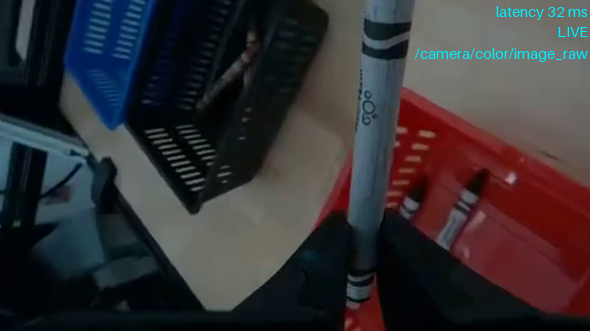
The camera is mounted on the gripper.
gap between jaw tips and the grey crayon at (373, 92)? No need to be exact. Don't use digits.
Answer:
four centimetres
